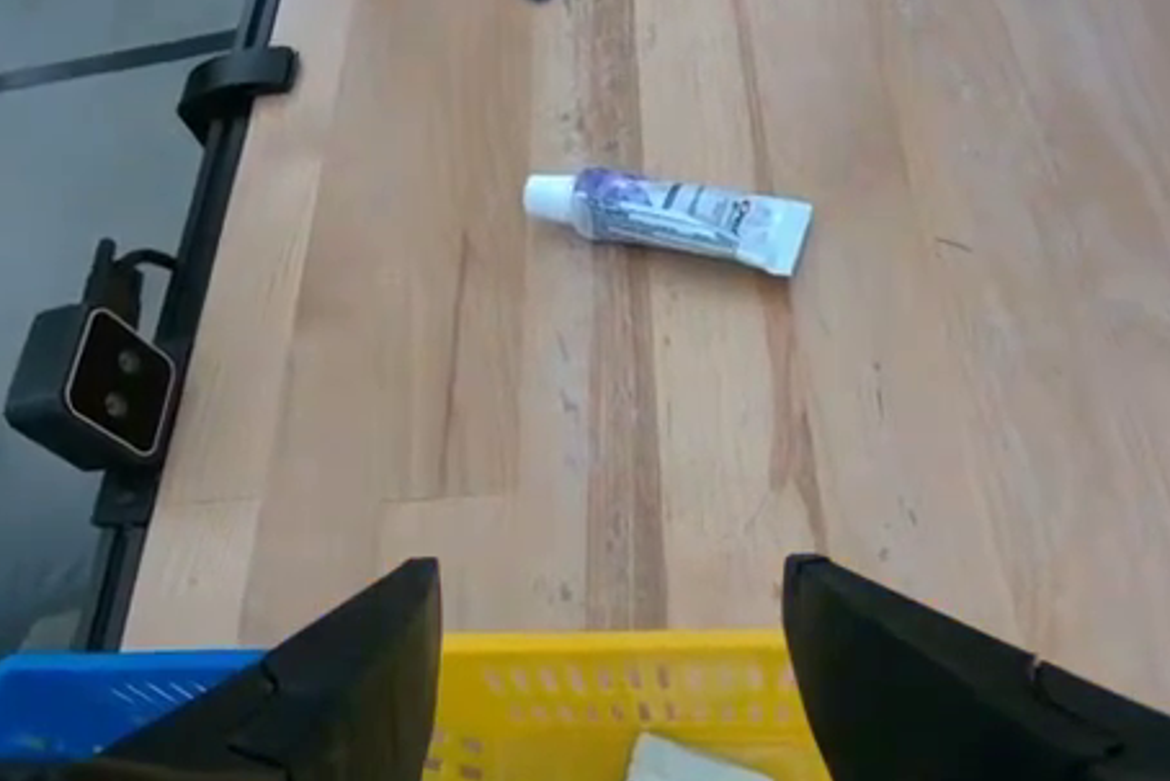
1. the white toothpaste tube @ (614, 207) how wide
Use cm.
2.3 cm
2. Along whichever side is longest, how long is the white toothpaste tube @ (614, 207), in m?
0.102 m
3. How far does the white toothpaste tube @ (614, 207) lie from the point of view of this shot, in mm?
293 mm
